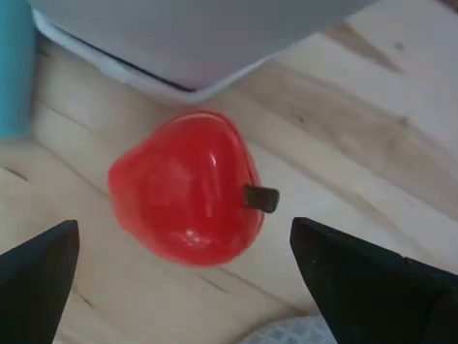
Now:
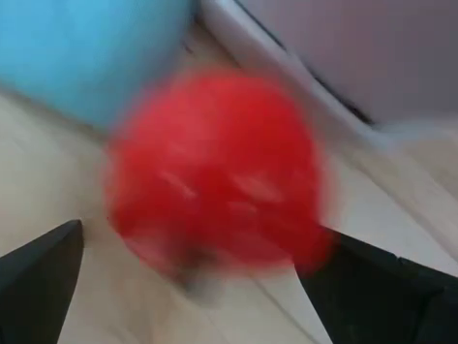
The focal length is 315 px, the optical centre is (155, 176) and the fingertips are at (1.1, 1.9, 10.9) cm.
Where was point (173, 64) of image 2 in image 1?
[36, 71]
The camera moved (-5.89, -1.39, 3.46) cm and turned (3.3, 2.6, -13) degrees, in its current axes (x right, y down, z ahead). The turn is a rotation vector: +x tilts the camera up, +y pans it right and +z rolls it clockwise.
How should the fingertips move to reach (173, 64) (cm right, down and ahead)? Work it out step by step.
Match in image 1: (36, 71)
Lens distortion: small
With the camera's turn undone = (36, 71) rotated by (-3.3, -2.6, 13) degrees = (47, 64)
Disparity in x = 47 - 173 = -126 px
Pixels from centre = 47 - 155 = -108 px
Depth = (focal length · move right - pixels from centre · move ahead) / disparity = (315 · (-5.89) - (-108) · 3.46) / (-126) = (-1855.35 - (-373.68)) / (-126) = -1481.67 / (-126) = 11.8 cm
Right of the camera = (x - centre x) · depth / focal length = (173 - 155) · 11.8 / 315 = 0.7 cm
Down from the camera = (y - centre y) · depth / focal length = (64 - 176) · 11.8 / 315 = -4.2 cm
From the fingertips = (right, down, depth) - fingertips = (0.7, -4.2, 11.8) - (1.1, 1.9, 10.9) = (-0.4, -6.1, 0.9) cm
Between the fingers? no
